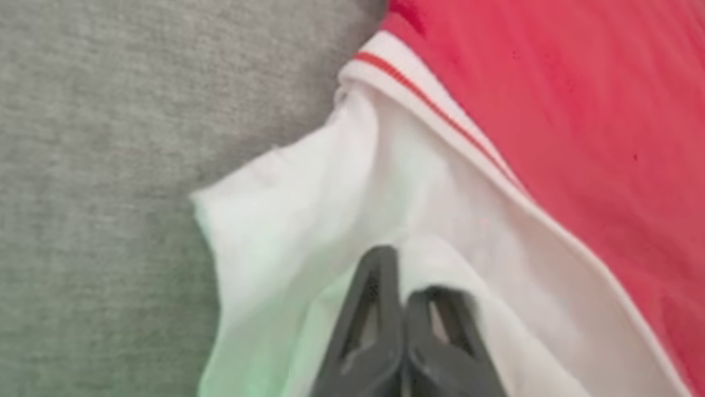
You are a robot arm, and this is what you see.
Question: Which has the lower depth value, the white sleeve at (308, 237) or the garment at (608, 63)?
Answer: The white sleeve.

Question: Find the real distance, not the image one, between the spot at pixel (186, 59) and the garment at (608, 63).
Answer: ~14.9 centimeters.

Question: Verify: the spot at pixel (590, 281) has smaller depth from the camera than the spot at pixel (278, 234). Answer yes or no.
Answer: No.

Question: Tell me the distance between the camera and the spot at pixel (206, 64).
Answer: ~12.0 centimeters.

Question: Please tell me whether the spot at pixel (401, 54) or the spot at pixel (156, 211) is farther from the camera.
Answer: The spot at pixel (401, 54).

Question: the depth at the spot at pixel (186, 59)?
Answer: ~11.8 centimeters.

